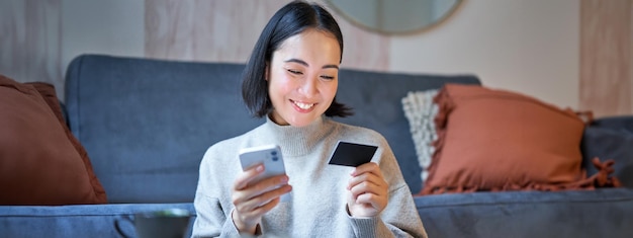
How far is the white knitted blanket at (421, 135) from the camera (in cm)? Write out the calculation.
Endpoints: (423, 90), (423, 181)
Actual span ≈ 28.5 cm
Apparent span = 181 − 90 = 91 px
Focal length ≈ 740 px
Depth = focal length × actual span / apparent span = 740 × 28.5 / 91 = 231.8 cm
